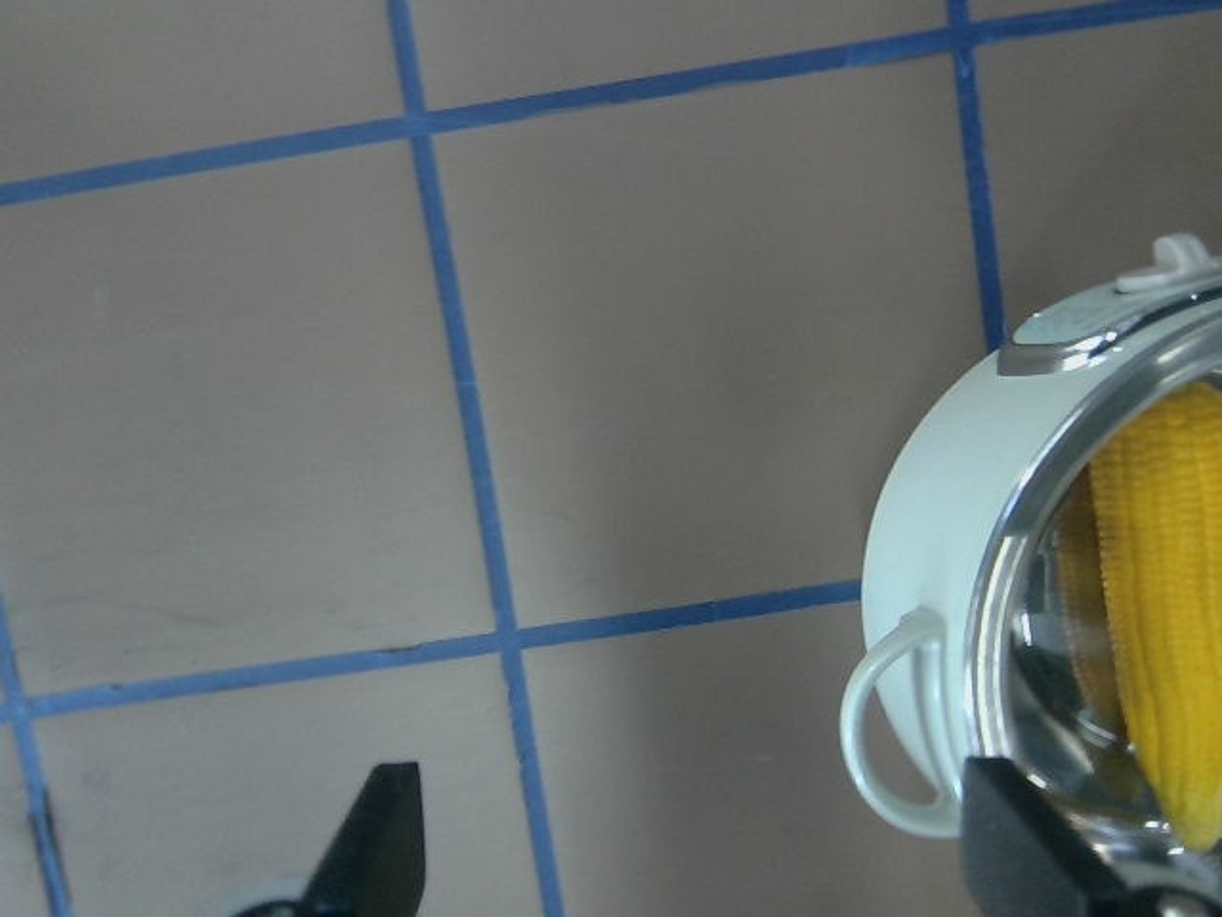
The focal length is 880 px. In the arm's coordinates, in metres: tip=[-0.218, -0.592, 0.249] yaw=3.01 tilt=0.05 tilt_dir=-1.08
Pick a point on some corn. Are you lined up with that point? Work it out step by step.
Corn: at (1156, 478)
Where the gripper would land: (658, 549)
Error right in the picture ≈ 0.170 m
Error up in the picture ≈ 0.041 m
Picture right, in the arm's axes = (cos(yaw), sin(yaw)) = (cos(3.01), sin(3.01)) = (-0.991, 0.131)
Picture up, in the arm's axes = (-sin(yaw), cos(yaw)) = (-0.131, -0.991)
Move = error right × picture right + error up × picture up = 0.170 × (-0.991, 0.131) + 0.041 × (-0.131, -0.991) = (-0.174, -0.018) m
Goal = tip + move = (-0.218, -0.592) + (-0.174, -0.018) = (-0.392, -0.610) m
Length of the move = √((-0.174)² + (-0.018)²) = 0.175 m
Lined up (within 0.02 m)? 0.175 ≥ 0.02, so no
